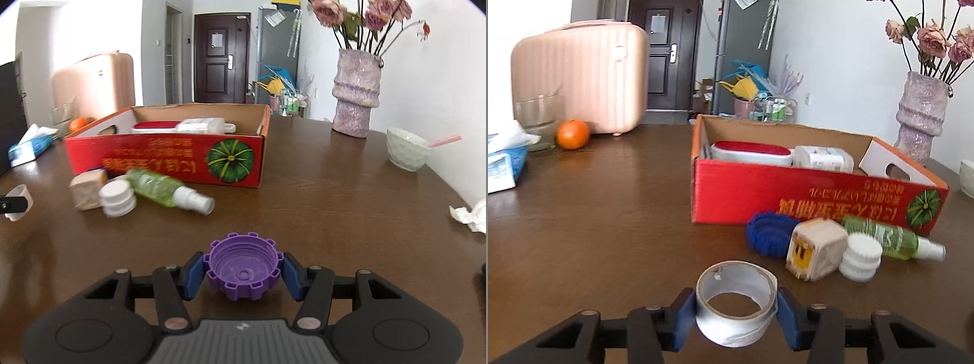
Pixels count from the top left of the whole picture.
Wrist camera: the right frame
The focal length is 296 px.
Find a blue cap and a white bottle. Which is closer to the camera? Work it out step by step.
Blue cap: pixel (769, 234), depth ≈ 27.1 cm
White bottle: pixel (822, 158), depth ≈ 42.5 cm
Compare the depths: 27.1 < 42.5
Closer to the camera: blue cap
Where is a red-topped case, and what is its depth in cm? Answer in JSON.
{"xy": [751, 152], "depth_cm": 44.3}
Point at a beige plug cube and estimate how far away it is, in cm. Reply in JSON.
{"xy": [816, 249], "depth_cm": 22.8}
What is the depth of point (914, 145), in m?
0.64
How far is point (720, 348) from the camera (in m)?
0.18
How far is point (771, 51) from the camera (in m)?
2.70
